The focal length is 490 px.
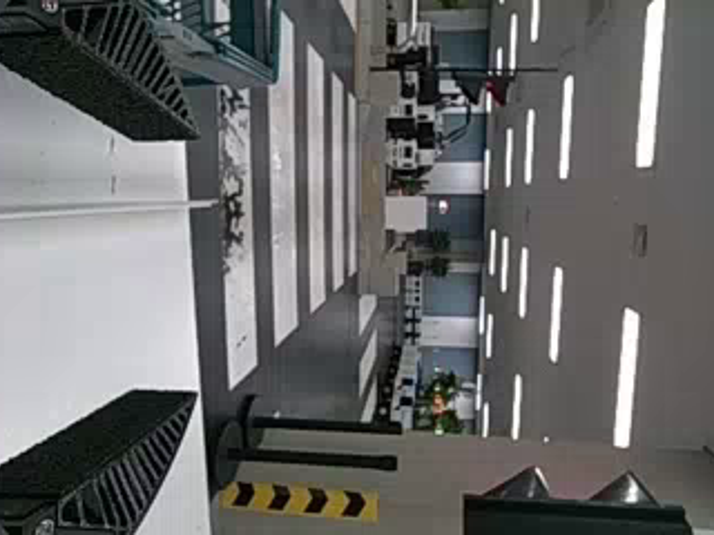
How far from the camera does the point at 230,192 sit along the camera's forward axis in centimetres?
249.7

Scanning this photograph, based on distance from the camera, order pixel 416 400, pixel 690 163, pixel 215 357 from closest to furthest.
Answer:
pixel 215 357
pixel 690 163
pixel 416 400

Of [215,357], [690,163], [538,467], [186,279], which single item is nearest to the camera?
[186,279]

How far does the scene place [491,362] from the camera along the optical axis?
11.568 meters

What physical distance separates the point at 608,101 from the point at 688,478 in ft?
11.517

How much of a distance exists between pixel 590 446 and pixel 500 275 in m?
8.403

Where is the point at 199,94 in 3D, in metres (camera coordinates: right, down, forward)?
(-0.690, -0.762, 2.136)

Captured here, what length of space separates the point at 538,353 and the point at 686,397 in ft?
13.505

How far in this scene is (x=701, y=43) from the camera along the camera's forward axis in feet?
9.764

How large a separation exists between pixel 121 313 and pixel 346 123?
5.410 m

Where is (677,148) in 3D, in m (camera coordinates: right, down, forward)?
(2.211, -0.826, 3.247)

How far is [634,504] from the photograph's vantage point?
1.557 meters

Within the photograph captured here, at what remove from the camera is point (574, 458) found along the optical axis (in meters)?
2.739

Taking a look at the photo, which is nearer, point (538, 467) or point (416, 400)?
point (538, 467)

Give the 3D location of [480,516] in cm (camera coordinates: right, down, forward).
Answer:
(41.5, 83.3, 160.2)

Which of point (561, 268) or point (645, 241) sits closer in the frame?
point (645, 241)

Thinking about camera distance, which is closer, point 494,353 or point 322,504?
point 322,504

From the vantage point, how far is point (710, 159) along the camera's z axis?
112.07 inches

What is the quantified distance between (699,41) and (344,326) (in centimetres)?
417.0

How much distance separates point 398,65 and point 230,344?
543.0cm

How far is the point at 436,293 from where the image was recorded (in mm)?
13186

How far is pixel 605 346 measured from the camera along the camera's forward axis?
4481 mm

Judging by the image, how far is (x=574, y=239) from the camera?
18.134ft
